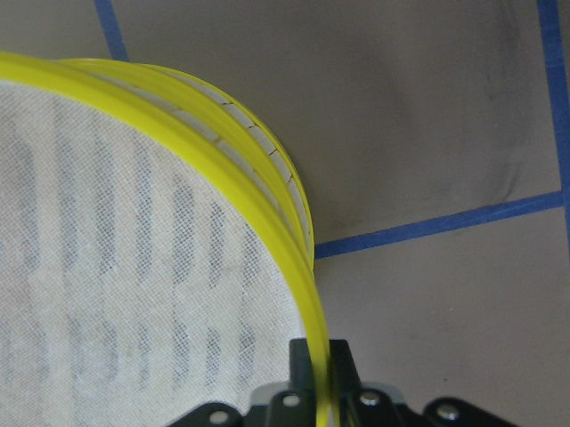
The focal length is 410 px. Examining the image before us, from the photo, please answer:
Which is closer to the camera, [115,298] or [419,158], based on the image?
[115,298]

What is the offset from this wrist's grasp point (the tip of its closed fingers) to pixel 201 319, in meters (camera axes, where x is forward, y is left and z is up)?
(0.007, 0.047, 0.016)

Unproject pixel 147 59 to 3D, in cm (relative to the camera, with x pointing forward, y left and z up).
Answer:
(24.4, 8.5, 9.0)

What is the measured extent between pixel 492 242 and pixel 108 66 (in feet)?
0.749

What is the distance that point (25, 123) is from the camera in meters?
0.147

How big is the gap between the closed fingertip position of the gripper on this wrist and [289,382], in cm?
3.4

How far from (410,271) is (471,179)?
0.223 ft

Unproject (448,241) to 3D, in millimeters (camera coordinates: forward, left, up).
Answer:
(255, -98, -19)

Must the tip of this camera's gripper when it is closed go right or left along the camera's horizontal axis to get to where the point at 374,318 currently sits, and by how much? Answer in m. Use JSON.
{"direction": "right", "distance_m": 0.045}

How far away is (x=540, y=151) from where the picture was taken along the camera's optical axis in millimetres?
238

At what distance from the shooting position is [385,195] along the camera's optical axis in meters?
0.252

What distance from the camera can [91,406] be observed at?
0.595ft

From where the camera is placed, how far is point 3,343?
0.577 feet

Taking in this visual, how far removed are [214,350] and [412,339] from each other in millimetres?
156

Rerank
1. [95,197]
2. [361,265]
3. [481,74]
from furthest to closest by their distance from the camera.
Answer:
[361,265] → [481,74] → [95,197]

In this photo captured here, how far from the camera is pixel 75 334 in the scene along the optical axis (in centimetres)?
17.5

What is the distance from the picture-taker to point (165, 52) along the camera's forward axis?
0.795ft

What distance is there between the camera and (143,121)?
116mm

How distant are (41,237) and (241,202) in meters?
0.095

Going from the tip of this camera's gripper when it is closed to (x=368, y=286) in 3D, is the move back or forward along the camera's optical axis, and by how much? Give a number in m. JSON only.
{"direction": "forward", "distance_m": 0.107}

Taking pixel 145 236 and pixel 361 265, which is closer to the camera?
pixel 145 236

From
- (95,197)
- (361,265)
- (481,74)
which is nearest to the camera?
(95,197)

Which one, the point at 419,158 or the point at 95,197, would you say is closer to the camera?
the point at 95,197

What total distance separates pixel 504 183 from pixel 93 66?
0.223 metres

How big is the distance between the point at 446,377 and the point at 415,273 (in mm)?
79

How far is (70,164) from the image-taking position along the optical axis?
15.3cm

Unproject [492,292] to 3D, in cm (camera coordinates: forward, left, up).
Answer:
(26.0, -12.8, -5.2)
